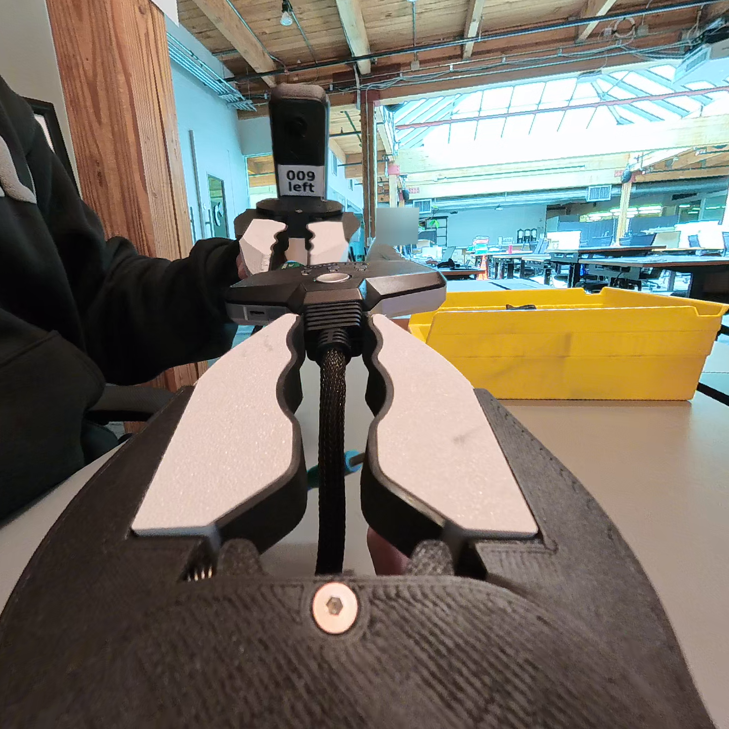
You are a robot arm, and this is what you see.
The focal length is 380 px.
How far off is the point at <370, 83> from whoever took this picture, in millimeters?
approximately 4567 millimeters
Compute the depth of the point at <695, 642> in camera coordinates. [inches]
approximately 7 inches
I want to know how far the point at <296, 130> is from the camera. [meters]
approximately 0.28 meters
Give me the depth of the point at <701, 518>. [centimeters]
approximately 25 centimeters
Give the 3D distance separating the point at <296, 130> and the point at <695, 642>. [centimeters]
approximately 37 centimeters
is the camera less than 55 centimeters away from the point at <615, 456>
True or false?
true
